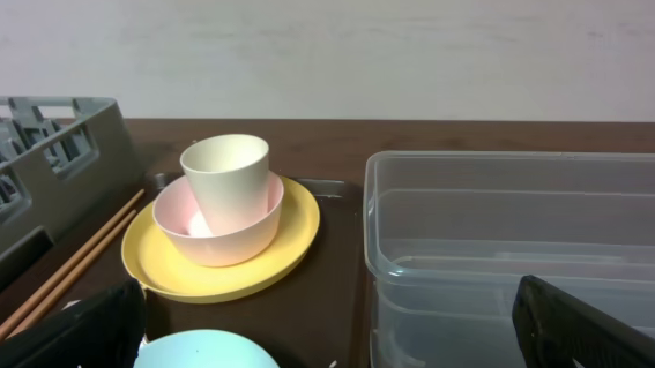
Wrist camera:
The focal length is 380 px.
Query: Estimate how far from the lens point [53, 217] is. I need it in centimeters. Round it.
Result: 36 centimeters
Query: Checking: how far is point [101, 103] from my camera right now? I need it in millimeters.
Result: 445 millimeters
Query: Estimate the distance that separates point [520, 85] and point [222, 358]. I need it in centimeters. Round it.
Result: 53 centimeters
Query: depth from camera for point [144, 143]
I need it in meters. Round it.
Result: 0.57 meters
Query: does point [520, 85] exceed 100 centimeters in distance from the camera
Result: no
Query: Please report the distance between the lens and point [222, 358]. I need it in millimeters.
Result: 213 millimeters
